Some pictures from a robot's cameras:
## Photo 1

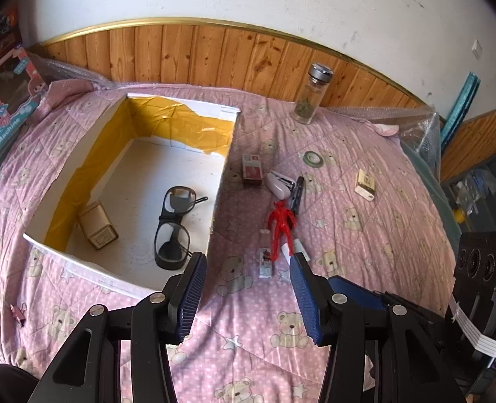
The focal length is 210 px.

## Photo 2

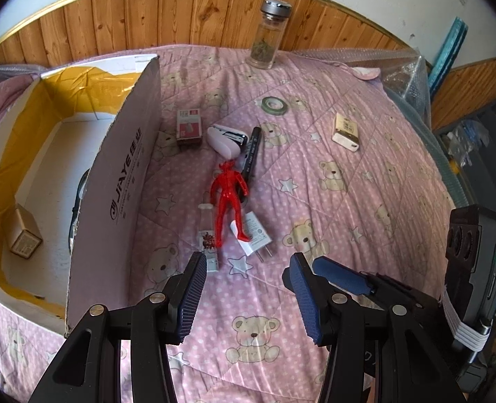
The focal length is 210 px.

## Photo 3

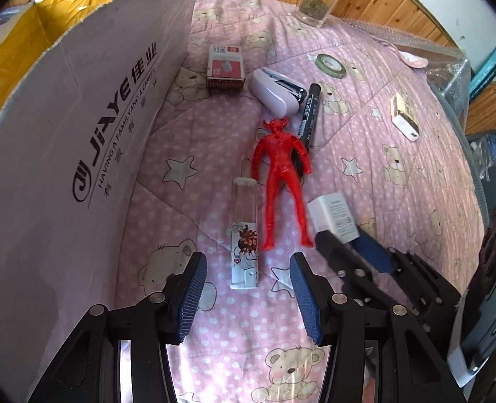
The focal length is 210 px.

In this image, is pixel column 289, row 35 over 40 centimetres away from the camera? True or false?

false

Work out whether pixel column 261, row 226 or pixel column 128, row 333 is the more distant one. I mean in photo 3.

pixel column 261, row 226

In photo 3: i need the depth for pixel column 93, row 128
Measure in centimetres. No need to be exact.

7

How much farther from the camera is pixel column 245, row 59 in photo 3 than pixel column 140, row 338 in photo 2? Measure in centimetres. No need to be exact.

16

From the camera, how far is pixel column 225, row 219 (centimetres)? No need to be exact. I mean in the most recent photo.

15

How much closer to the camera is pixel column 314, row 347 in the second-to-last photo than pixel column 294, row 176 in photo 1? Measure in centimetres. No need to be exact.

25

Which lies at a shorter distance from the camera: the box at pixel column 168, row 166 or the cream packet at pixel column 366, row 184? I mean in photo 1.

box

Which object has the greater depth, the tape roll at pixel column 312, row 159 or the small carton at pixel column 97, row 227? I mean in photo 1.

tape roll

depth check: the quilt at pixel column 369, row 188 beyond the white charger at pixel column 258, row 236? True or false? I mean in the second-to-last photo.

true

